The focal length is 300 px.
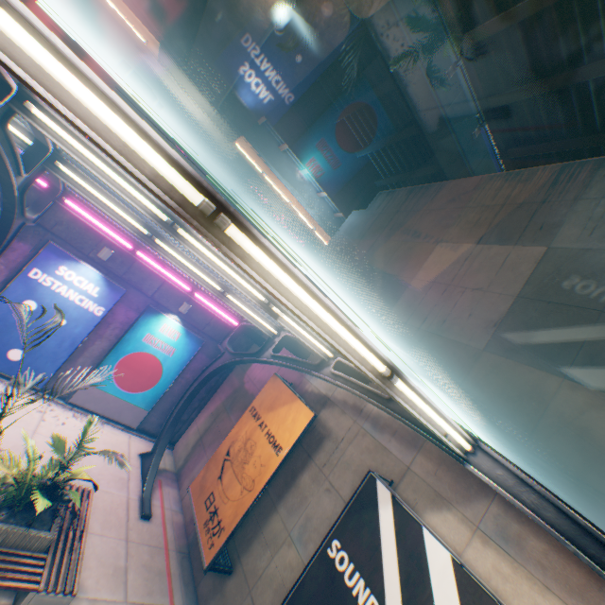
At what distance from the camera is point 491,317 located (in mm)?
7066

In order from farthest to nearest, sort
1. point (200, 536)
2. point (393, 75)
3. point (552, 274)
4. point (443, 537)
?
1. point (393, 75)
2. point (200, 536)
3. point (552, 274)
4. point (443, 537)

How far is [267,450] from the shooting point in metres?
8.05

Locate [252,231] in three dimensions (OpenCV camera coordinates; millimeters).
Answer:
(-351, -505, 2139)

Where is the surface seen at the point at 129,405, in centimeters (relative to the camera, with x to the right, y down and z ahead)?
(-677, 400, 1180)

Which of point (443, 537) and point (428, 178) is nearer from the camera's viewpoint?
point (443, 537)

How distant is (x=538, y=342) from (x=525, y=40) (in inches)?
282

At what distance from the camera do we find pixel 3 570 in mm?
5105

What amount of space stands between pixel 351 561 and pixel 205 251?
5.95 m

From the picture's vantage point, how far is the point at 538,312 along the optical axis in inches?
253

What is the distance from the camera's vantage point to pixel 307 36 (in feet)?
27.7

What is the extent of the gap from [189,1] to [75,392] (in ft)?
44.2

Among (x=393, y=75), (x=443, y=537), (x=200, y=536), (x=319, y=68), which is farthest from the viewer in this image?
(x=319, y=68)

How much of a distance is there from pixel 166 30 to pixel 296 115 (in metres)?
5.55

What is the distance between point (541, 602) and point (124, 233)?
13148mm

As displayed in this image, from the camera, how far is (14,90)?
12.6ft

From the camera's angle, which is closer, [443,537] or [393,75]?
[443,537]

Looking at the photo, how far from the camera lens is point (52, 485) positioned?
5.85 m

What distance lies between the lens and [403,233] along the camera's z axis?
11.3 m

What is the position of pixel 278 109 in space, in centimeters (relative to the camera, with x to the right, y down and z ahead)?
(-98, -788, 1234)

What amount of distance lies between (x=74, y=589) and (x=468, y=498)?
7367mm

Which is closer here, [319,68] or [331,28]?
[331,28]

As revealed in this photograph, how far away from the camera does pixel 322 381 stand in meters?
9.48
